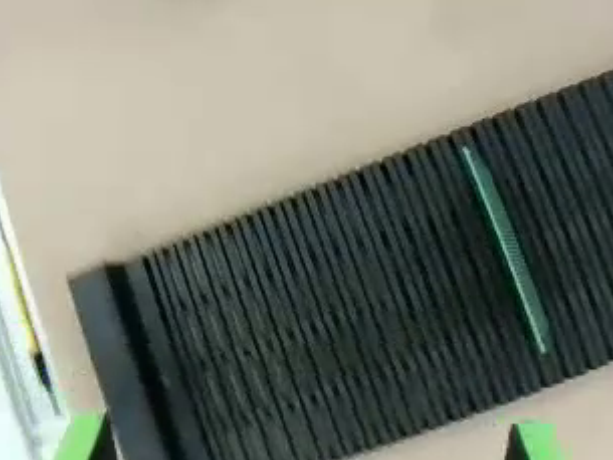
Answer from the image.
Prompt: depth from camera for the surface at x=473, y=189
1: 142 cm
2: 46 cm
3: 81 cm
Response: 2

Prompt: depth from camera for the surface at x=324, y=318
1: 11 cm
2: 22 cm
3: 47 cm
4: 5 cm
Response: 3

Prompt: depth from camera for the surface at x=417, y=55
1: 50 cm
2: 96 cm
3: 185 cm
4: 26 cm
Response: 1

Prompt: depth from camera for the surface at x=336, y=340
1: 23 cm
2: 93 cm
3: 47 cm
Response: 3

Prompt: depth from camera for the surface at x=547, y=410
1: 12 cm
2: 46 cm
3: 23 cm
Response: 2

